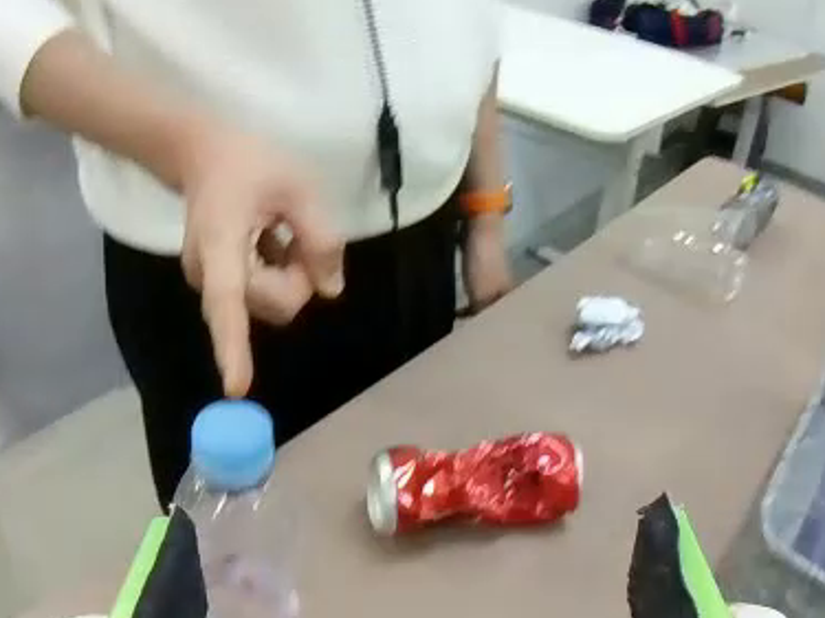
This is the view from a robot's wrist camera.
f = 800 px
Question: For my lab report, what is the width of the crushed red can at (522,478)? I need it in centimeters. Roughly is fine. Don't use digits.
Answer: four centimetres

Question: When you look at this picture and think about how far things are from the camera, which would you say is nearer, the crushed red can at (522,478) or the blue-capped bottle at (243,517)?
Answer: the blue-capped bottle

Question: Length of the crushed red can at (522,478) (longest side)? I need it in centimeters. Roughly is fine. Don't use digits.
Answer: thirteen centimetres

